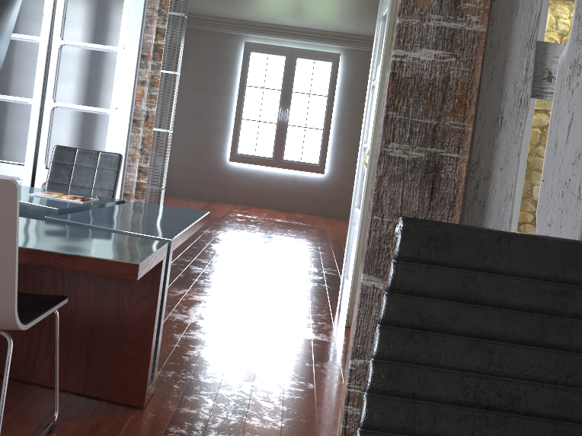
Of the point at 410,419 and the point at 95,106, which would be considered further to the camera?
the point at 95,106

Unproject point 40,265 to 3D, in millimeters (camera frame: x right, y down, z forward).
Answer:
(-827, 158, 2229)

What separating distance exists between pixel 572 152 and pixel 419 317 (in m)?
0.57

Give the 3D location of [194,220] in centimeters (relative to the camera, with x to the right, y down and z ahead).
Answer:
(-49, 1, 346)

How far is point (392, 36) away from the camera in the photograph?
1372 mm

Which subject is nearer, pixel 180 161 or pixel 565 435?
pixel 565 435

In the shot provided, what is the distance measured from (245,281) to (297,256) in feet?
5.03

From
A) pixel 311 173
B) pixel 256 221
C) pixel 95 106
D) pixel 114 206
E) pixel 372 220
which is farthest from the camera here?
pixel 311 173

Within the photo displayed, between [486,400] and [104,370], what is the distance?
200cm

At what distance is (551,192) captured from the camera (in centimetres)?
140

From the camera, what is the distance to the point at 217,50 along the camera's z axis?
10934 millimetres

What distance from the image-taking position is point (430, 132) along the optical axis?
4.43 ft

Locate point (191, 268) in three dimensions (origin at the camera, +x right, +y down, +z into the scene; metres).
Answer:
(-0.81, 0.41, 5.50)

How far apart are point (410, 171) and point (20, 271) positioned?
6.48 ft

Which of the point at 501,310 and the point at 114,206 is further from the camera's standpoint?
the point at 114,206

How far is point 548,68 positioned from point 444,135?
270mm

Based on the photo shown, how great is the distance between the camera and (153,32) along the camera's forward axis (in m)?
4.49

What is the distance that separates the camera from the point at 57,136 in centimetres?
493

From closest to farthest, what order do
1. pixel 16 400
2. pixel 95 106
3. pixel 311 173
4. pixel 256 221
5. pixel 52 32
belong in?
pixel 16 400 → pixel 52 32 → pixel 95 106 → pixel 256 221 → pixel 311 173

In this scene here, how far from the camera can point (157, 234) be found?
2846 millimetres

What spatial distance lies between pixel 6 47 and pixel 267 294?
4.61 m

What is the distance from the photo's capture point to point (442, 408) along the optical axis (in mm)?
1053

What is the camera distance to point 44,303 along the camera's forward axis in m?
2.30
